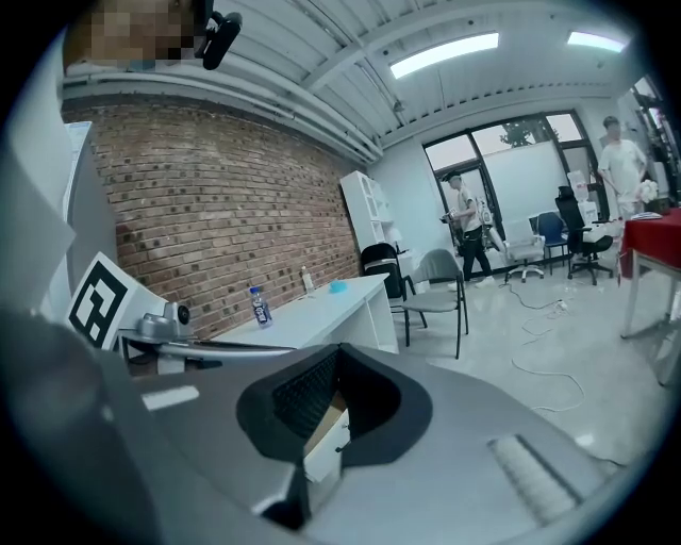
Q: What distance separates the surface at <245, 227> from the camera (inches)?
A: 38.5 in
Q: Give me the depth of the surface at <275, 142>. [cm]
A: 126.6 cm
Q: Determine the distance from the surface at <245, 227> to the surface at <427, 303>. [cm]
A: 142.6 cm
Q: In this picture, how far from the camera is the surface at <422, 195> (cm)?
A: 250.3 cm
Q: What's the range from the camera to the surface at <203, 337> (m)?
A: 0.666 m
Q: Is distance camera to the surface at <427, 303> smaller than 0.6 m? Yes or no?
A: no
